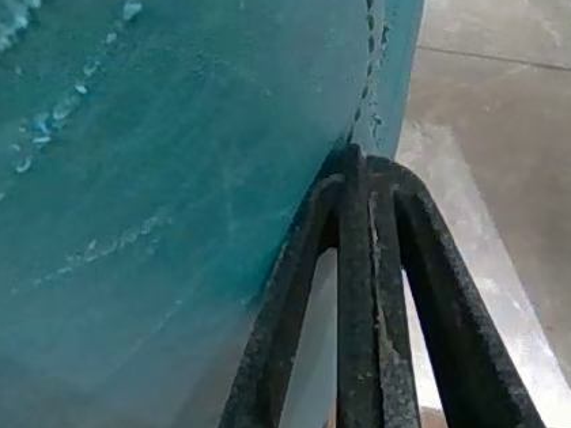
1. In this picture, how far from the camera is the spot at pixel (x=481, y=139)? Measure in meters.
About 1.198 m.
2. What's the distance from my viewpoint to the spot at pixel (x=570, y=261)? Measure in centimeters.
Depth: 105.8 cm.
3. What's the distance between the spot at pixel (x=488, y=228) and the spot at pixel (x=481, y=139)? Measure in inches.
My estimate is 6.6 in.
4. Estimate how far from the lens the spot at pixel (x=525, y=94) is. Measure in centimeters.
The spot at pixel (x=525, y=94) sits about 126.7 cm away.
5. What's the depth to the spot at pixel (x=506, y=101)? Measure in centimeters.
125.5 cm or so.
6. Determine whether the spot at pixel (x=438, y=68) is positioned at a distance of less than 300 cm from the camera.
Yes
